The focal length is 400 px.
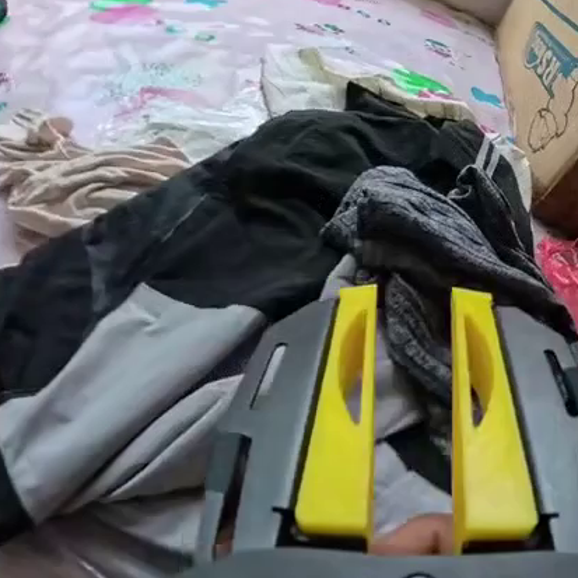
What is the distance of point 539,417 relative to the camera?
0.064 m

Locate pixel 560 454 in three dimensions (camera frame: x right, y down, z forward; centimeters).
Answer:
(4.8, 3.1, 5.7)

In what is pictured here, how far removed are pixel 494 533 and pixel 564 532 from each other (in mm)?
12

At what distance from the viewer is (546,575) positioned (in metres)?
0.037

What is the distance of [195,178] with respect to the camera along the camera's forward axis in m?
0.327

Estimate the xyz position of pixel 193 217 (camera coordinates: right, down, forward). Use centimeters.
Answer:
(-7.3, -5.2, 29.9)

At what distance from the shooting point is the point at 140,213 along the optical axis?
0.304 meters

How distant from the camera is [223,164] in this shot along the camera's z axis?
1.074ft

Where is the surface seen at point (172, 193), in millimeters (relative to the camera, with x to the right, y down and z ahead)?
(-96, -74, 317)

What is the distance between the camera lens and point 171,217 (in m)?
0.300

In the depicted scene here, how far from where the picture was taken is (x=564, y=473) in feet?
0.176

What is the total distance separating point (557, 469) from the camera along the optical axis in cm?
5.5

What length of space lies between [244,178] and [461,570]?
0.990ft

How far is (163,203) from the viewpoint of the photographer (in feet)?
1.015
